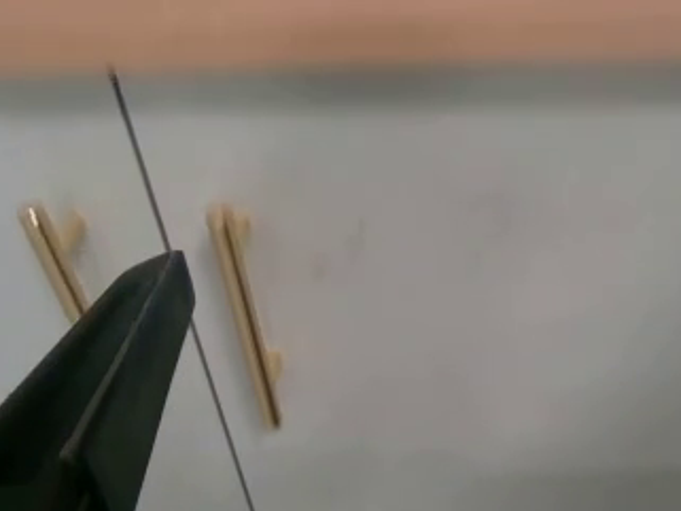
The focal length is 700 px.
<question>what depth is the spot at (482, 41) at
Tell me briefly.</question>
<answer>25.3 cm, roughly.</answer>
<question>What is the depth value of the spot at (665, 75)? Answer in a sentence.</question>
<answer>It's 26.8 cm away.</answer>
<question>Does the camera see the spot at (3, 272) from a shorter distance than the spot at (450, 71)? (yes/no)</question>
<answer>no</answer>
<question>I'd like the distance from the camera to the spot at (24, 244). Tell me briefly.</question>
<answer>Approximately 34.7 cm.</answer>
<question>How far is the spot at (208, 119) from where the picture was taken? Answer in a sentence.</question>
<answer>That's 29.6 cm.</answer>
<question>Camera distance of the spot at (11, 196)? Tell me briefly.</question>
<answer>Around 32.8 cm.</answer>
